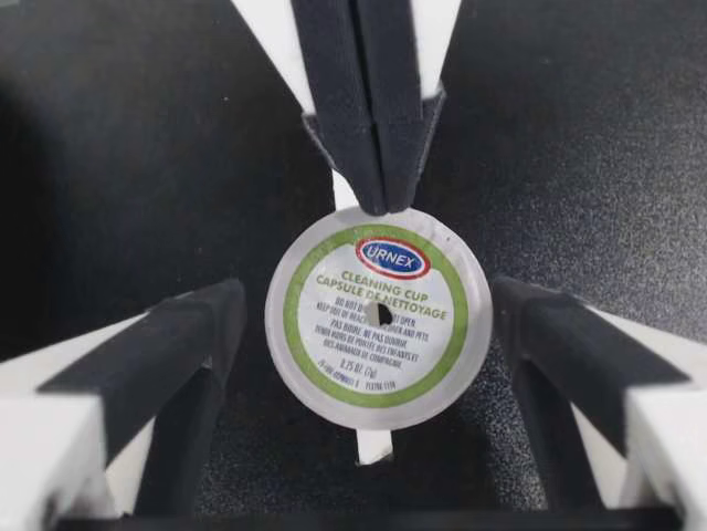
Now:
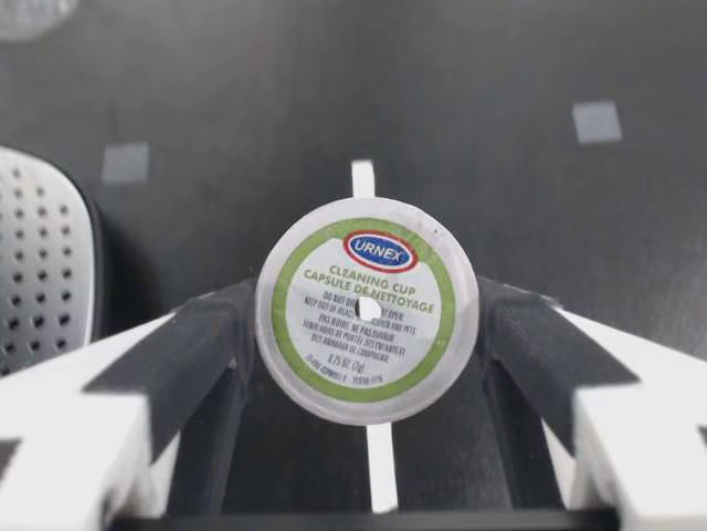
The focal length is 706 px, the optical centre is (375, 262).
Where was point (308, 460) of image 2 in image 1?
[272, 403]
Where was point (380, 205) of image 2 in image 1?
moved
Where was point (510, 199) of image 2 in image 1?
[553, 18]
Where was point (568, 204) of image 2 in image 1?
[638, 22]
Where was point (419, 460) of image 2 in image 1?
hidden
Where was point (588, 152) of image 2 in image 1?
out of view
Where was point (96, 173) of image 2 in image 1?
out of view
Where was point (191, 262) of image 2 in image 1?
[93, 127]
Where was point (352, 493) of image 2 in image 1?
[335, 447]
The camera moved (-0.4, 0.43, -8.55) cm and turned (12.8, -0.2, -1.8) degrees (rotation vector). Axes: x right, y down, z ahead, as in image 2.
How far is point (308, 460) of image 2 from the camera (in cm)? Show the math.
Match in image 1: (272, 403)
Lens distortion: small
With the camera's turn undone = (272, 403) rotated by (-12.8, 0.2, 1.8) degrees = (260, 574)
Shift in y = 574 - 460 = 114 px
Pixels from centre = 574 - 262 = 312 px
Depth = (focal length × move down - pixels from centre × move ahead) / shift = (706 × 0.43 - 312 × (-8.55)) / 114 = (303.58 - (-2667.6)) / 114 = 2971.18 / 114 = 26.1 cm
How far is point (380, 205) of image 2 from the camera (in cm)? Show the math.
Match in image 1: it moved, so can't triangulate
Depth by eye ≈ 11.6 cm
